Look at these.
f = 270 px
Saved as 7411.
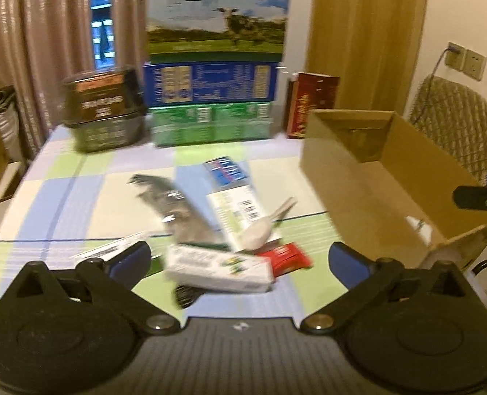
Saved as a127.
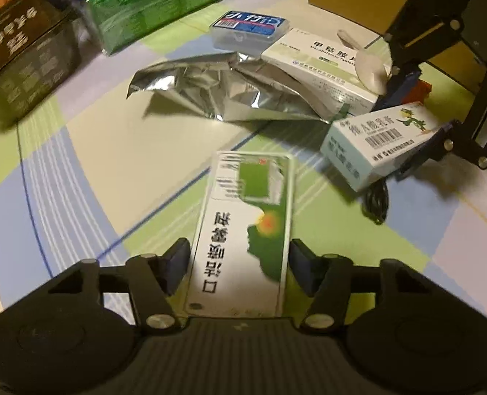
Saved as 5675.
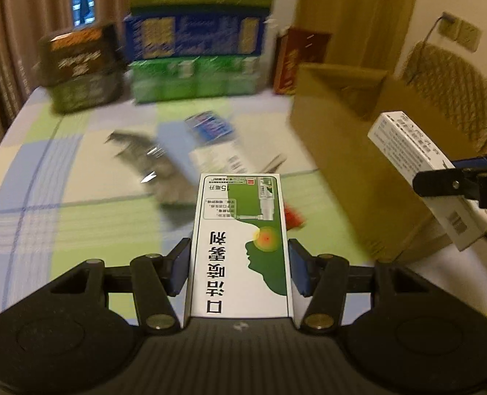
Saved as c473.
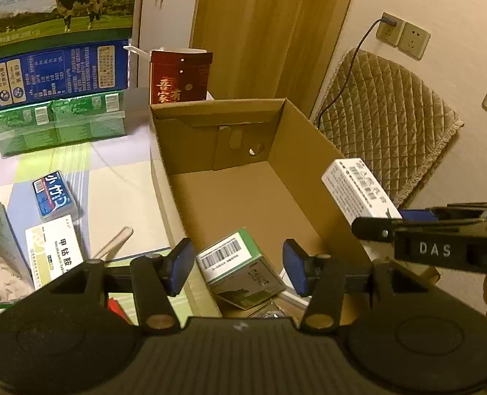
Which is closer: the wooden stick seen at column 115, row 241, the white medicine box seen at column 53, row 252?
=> The white medicine box
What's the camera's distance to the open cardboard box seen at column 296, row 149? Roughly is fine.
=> 16 inches
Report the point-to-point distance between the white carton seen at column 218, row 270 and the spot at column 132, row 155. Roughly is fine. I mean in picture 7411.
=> 14 inches
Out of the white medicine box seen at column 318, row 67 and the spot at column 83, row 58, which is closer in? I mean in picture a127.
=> The white medicine box seen at column 318, row 67
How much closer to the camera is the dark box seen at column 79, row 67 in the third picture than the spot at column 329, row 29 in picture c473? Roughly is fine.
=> 12 inches
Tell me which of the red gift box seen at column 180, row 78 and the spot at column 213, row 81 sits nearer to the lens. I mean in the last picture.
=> The red gift box seen at column 180, row 78
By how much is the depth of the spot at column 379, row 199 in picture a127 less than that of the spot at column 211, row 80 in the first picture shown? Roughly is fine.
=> 13 inches
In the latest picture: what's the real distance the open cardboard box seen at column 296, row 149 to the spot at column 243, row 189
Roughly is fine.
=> 4 inches
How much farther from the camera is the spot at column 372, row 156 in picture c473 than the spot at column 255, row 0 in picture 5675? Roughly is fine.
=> 12 inches
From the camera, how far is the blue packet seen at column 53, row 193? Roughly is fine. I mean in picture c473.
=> 12 inches
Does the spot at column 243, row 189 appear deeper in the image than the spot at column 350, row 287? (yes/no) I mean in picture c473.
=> Yes
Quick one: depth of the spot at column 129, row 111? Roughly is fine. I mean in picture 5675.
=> 20 inches
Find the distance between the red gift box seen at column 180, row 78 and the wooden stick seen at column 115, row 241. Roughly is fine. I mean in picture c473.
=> 11 inches
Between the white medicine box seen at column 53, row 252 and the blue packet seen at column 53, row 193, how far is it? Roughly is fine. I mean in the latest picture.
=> 4 inches
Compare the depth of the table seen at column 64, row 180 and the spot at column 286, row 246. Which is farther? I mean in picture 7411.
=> The table seen at column 64, row 180
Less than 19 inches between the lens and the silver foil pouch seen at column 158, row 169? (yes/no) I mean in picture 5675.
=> Yes
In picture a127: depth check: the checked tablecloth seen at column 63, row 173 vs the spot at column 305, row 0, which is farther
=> The spot at column 305, row 0
